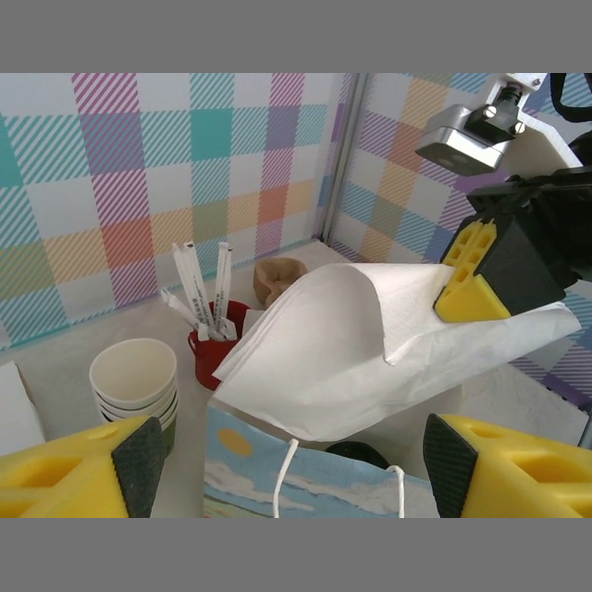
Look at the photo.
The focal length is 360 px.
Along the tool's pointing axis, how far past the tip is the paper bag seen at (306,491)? 12cm
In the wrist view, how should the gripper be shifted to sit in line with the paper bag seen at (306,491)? 1cm to the right and 19cm down
